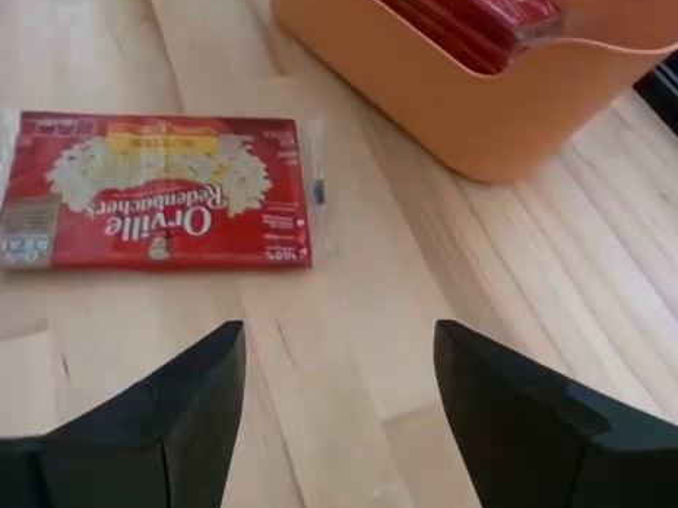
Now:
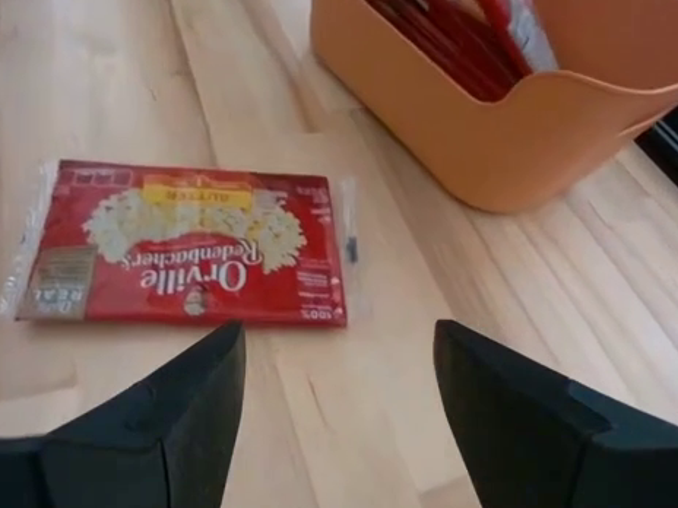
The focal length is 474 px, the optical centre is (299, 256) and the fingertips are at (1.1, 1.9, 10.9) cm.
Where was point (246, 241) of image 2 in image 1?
[211, 186]
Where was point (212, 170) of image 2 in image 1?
[177, 116]
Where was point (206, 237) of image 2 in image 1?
[171, 183]
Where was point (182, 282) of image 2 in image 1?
[147, 228]
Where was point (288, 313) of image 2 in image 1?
[253, 255]
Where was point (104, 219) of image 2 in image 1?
[67, 169]
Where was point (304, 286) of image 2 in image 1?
[269, 229]
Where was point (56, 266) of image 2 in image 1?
[20, 216]
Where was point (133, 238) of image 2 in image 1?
[97, 187]
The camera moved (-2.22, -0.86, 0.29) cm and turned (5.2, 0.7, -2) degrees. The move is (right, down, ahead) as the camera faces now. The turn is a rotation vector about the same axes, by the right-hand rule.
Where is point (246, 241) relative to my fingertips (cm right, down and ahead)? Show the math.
In image 1: (211, 186)
Lens distortion: small
With the camera's turn undone = (211, 186) rotated by (-5.2, -0.7, 2) degrees = (208, 226)
Parallax in x = 208 - 246 = -38 px
Pixels from centre = 208 - 299 = -91 px
Depth = (focal length * move right - pixels from centre * move ahead) / parallax = (474 * (-2.22) - (-91) * 0.29) / (-38) = (-1052.28 - (-26.39)) / (-38) = -1025.89 / (-38) = 27.0 cm
Right of the camera = (x - centre x) * depth / focal length = (246 - 299) * 27.0 / 474 = -3.0 cm
Down from the camera = (y - centre y) * depth / focal length = (241 - 256) * 27.0 / 474 = -0.9 cm
From the fingertips = (right, down, depth) - fingertips = (-3.0, -0.9, 27.0) - (1.1, 1.9, 10.9) = (-4.1, -2.8, 16.1) cm
Between the fingers? no
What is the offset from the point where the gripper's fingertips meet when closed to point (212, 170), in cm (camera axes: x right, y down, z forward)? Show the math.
In image 1: (177, 116)
Lens distortion: small
With the camera's turn undone = (177, 116) rotated by (-5.2, -0.7, 2) degrees = (178, 157)
Parallax in x = 178 - 212 = -34 px
Pixels from centre = 178 - 299 = -121 px
Depth = (focal length * move right - pixels from centre * move ahead) / parallax = (474 * (-2.22) - (-121) * 0.29) / (-34) = (-1052.28 - (-35.09)) / (-34) = -1017.19 / (-34) = 29.9 cm
Right of the camera = (x - centre x) * depth / focal length = (212 - 299) * 29.9 / 474 = -5.5 cm
Down from the camera = (y - centre y) * depth / focal length = (170 - 256) * 29.9 / 474 = -5.4 cm
From the fingertips = (right, down, depth) - fingertips = (-5.5, -5.4, 29.9) - (1.1, 1.9, 10.9) = (-6.6, -7.3, 19.0) cm
Between the fingers? no
